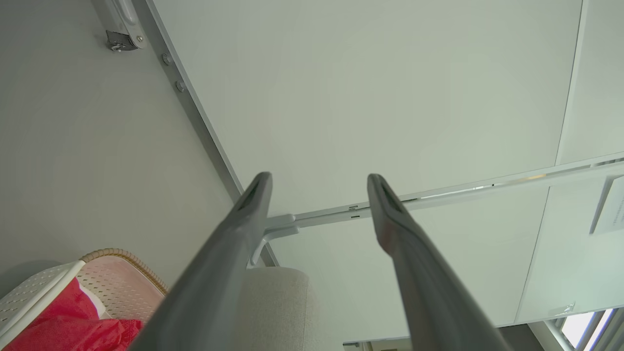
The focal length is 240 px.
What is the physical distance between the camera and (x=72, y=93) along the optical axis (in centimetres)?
46.8

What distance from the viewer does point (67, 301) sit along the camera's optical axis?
0.352m

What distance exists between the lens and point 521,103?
28.45 inches

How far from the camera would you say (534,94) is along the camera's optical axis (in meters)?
0.708

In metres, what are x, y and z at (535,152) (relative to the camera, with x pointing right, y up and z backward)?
(0.777, 0.054, -0.801)

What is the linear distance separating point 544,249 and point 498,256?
19.3 cm

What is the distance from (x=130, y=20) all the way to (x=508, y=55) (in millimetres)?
1009

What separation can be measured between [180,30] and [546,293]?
1.928m

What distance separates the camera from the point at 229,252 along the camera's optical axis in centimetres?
7.1

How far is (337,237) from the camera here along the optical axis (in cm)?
103.0

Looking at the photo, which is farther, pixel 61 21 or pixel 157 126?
pixel 157 126

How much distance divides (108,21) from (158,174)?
398mm

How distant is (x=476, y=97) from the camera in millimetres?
722

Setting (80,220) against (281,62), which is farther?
(281,62)

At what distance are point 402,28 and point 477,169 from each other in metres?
0.561

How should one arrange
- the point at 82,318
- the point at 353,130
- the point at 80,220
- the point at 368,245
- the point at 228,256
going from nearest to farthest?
the point at 228,256, the point at 82,318, the point at 80,220, the point at 353,130, the point at 368,245

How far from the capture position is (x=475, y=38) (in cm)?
64.4

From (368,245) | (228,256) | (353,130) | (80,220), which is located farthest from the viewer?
(368,245)

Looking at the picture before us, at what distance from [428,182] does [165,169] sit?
87.6 cm

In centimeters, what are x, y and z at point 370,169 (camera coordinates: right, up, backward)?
(21.3, -0.6, -86.2)

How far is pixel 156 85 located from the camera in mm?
705

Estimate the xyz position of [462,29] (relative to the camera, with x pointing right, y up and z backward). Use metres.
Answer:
(0.413, 0.379, -0.634)

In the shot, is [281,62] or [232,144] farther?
[232,144]
